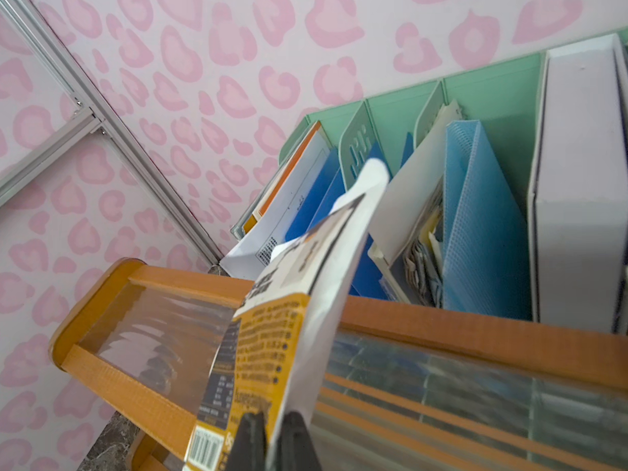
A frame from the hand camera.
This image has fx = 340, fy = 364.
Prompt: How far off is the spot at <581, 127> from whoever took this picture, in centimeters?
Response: 24.1cm

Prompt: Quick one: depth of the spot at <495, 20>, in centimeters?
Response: 31.7cm

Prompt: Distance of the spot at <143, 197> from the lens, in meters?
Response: 0.685m

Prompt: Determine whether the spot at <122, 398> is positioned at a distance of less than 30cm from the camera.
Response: Yes

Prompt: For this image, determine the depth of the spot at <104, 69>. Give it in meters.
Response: 0.534m

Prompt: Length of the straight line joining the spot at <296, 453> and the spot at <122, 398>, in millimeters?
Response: 186mm

